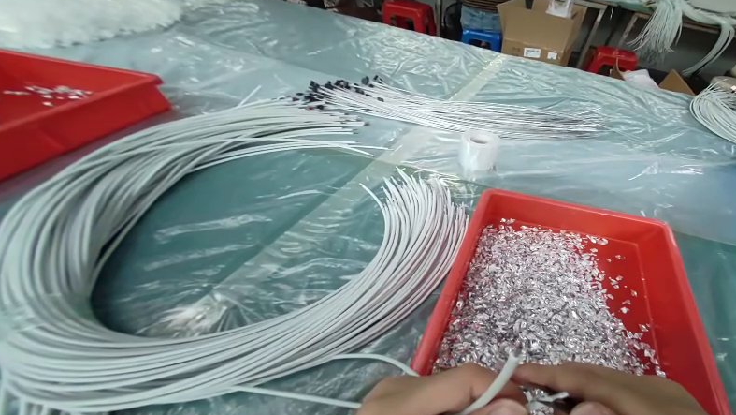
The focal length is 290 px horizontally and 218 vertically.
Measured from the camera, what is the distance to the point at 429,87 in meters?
0.69

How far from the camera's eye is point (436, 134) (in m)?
0.55

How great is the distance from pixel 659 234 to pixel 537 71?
0.76m

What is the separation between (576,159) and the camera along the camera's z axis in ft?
1.47

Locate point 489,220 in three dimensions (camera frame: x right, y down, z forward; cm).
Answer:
(15.2, 2.2, 37.0)

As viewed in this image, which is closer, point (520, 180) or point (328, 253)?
point (328, 253)

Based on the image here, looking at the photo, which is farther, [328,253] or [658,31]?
[658,31]

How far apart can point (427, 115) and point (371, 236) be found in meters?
0.37

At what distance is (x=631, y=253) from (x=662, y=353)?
15.8 centimetres

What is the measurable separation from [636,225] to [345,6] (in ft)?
12.16

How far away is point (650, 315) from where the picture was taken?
0.23 m

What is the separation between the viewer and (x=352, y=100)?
0.63 m

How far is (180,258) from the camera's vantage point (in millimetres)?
417

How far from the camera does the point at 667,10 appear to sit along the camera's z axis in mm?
1236

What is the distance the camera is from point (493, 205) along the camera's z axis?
0.36m

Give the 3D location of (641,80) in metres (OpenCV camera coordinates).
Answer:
(1.137, -0.773, 0.958)

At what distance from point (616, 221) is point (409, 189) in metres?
0.29

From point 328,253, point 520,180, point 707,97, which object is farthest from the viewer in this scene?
point 707,97

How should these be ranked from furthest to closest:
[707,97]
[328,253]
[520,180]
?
[707,97] > [520,180] > [328,253]

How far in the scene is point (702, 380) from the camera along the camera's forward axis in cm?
14.8

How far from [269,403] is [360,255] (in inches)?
6.71

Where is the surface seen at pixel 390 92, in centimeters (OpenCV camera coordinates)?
(4.6, -31.9, 66.3)
